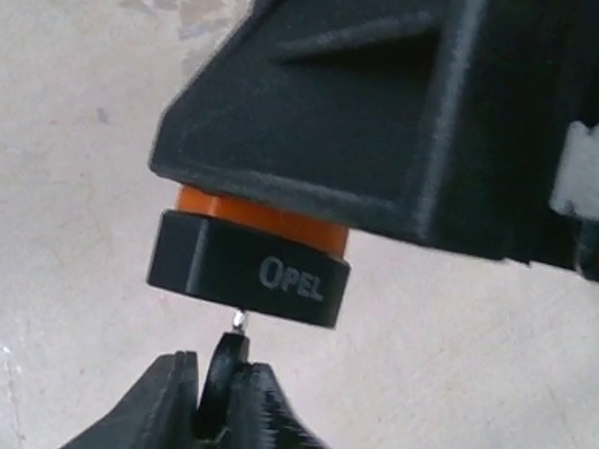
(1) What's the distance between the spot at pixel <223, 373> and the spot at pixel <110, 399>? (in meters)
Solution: They're about 0.034 meters apart.
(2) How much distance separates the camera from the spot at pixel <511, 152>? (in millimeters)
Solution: That's 78 millimeters.
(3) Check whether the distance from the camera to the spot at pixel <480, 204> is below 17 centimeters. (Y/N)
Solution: Y
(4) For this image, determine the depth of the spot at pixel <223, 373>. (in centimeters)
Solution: Around 13.9 centimeters.
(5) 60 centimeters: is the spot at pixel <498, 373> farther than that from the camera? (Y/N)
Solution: N
